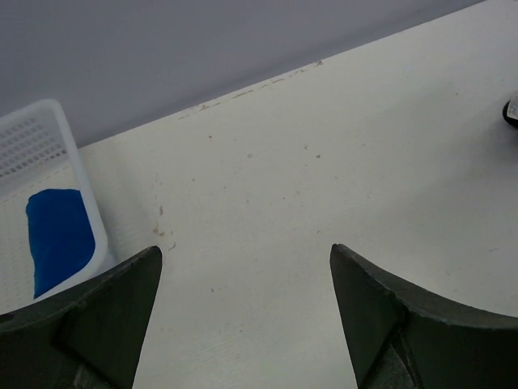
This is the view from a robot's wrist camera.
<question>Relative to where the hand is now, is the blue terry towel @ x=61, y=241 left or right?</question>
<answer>left</answer>
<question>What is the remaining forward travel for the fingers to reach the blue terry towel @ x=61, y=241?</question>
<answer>approx. 149 millimetres</answer>
